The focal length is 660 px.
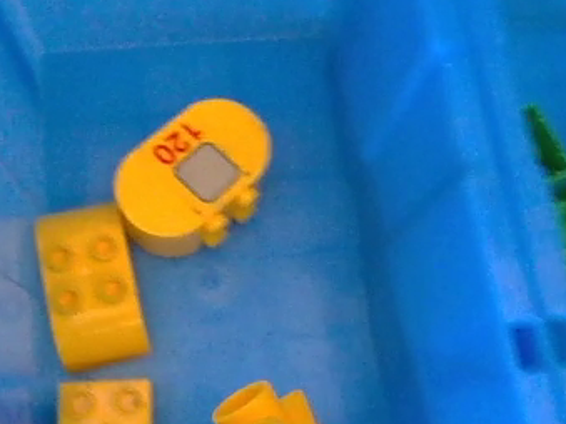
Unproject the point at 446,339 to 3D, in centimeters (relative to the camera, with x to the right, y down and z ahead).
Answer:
(4.9, 3.8, 19.5)

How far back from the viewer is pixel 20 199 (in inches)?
9.11

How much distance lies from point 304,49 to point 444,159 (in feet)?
0.44

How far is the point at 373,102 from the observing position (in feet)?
0.79

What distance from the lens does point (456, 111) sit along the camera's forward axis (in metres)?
0.18

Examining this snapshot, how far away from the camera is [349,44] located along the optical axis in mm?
263

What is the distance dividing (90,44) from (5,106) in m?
0.07

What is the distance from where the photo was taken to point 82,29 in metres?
0.27

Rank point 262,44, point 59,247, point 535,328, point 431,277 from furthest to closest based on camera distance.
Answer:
point 262,44
point 59,247
point 431,277
point 535,328

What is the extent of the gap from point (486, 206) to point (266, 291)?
0.12m

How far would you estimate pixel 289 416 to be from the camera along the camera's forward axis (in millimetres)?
87

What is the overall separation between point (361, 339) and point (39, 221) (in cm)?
13.4

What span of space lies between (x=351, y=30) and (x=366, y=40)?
0.78 inches

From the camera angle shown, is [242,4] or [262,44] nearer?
[242,4]

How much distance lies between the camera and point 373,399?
0.26 m

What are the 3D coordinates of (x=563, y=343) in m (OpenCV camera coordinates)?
(0.070, 0.033, 0.162)

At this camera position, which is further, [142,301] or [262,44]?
[262,44]

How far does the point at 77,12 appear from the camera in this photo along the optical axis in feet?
0.86

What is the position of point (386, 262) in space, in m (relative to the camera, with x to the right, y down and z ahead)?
(0.039, 0.019, 0.245)

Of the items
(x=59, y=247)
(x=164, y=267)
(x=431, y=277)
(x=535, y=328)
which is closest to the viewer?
(x=535, y=328)

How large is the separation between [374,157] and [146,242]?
0.304ft

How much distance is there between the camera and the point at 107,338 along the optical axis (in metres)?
0.24

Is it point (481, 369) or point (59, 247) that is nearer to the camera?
point (481, 369)
